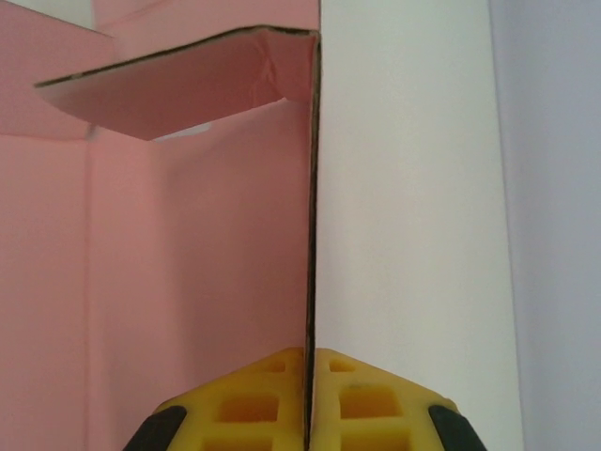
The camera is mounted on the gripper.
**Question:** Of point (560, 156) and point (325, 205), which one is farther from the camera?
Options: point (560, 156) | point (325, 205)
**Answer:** point (560, 156)

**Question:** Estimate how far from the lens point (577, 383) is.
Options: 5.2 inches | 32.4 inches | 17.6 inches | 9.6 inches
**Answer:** 17.6 inches

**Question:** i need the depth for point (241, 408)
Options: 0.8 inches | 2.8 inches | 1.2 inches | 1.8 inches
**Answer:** 2.8 inches

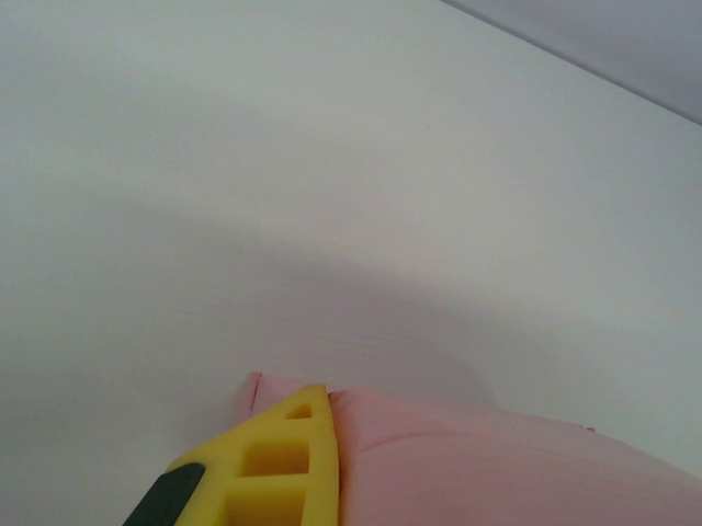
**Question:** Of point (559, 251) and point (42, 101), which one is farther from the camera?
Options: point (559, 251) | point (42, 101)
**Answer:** point (559, 251)

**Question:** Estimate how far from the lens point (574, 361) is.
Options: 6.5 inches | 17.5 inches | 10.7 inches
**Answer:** 10.7 inches

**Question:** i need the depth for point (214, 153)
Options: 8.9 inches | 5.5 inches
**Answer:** 8.9 inches

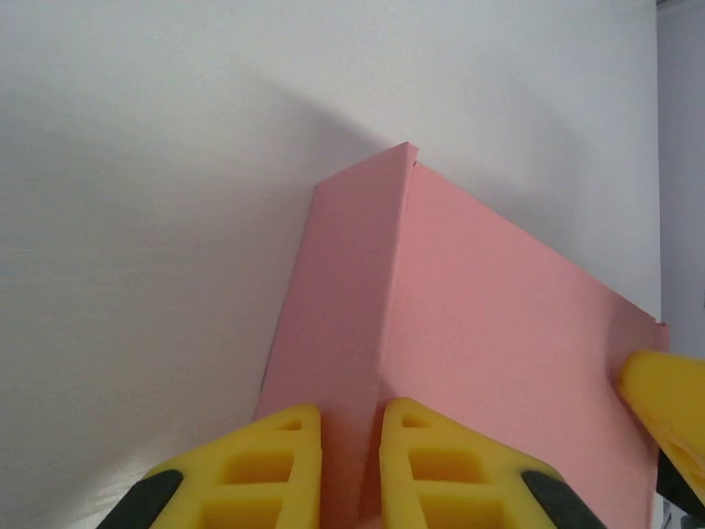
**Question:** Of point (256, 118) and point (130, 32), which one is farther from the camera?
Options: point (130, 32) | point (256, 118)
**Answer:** point (256, 118)

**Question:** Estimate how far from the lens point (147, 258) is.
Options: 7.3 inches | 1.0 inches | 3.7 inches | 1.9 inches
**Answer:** 3.7 inches

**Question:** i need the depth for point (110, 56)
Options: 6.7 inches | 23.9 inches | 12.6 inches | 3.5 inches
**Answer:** 3.5 inches

